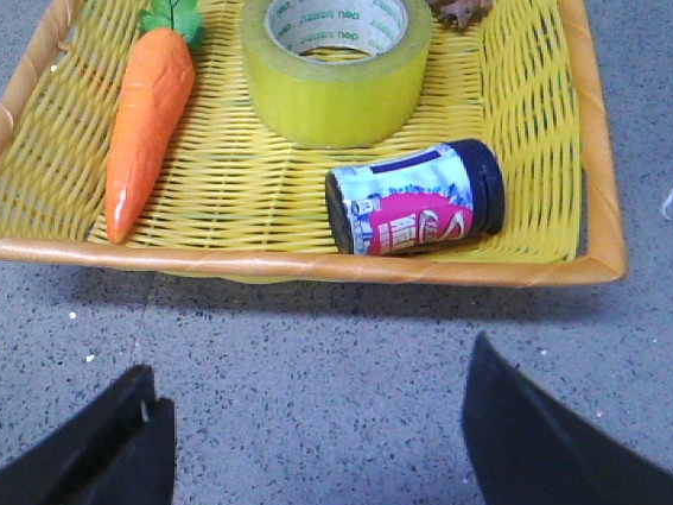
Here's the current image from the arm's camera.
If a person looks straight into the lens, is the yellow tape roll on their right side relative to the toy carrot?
No
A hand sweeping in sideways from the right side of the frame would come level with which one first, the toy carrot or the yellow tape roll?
The yellow tape roll
